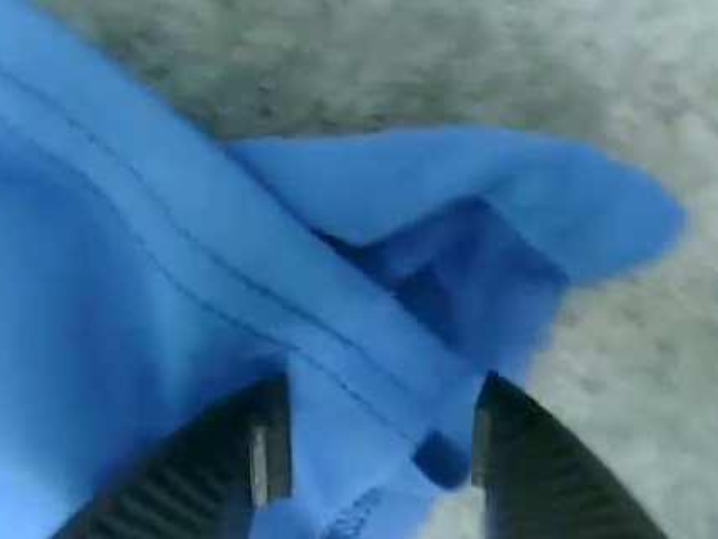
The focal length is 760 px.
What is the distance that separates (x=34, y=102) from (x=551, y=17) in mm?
78

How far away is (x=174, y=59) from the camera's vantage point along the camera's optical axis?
4.78 inches

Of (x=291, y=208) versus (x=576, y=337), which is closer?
(x=291, y=208)

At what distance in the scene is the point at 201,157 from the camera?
0.11 metres

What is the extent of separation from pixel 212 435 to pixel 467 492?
59mm

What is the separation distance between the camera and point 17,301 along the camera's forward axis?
0.10 meters

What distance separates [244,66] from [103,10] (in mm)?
23

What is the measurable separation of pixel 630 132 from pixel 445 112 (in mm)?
30

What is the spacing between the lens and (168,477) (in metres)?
0.10

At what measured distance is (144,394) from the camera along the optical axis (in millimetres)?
117

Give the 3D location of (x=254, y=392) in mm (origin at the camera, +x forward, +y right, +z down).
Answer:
(119, -16, 19)

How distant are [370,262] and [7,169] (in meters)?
0.06

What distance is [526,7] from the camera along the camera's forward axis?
0.12 metres

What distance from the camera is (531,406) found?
0.387 ft

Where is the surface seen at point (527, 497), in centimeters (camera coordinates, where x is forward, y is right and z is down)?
(10.0, 2.2, 3.0)

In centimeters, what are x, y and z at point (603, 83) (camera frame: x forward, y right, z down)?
(12.3, 3.9, -3.0)

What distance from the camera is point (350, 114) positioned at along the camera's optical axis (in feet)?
0.41

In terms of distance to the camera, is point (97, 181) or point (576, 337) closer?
point (97, 181)

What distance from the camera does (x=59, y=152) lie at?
10.9 centimetres

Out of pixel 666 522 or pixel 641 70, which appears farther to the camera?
pixel 666 522
